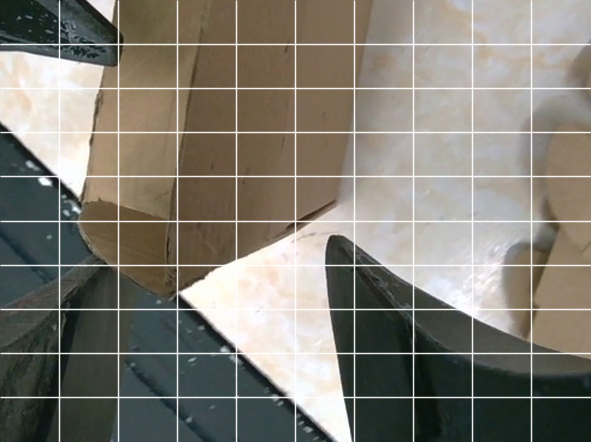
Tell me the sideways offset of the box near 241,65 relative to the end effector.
Relative to the jaws, the side-to-side position of the box near 241,65 is 3 mm to the right.
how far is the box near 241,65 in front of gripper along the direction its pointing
Moving straight along its axis, the tool tip reaches the level of the box near 241,65 after 18 mm.
